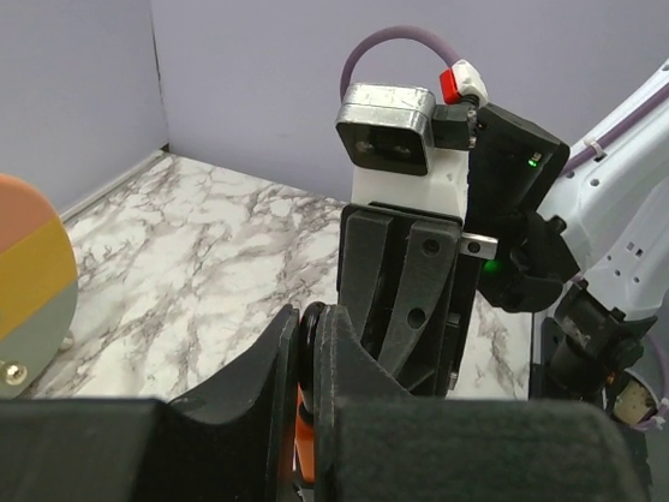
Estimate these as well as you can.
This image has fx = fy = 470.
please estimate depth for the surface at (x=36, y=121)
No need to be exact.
67 cm.
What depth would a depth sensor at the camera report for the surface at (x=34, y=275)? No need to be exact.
45 cm.
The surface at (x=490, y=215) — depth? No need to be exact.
30 cm.
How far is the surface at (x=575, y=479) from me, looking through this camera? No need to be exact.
3 cm.
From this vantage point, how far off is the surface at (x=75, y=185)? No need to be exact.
77 cm.
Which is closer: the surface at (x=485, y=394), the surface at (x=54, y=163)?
The surface at (x=485, y=394).
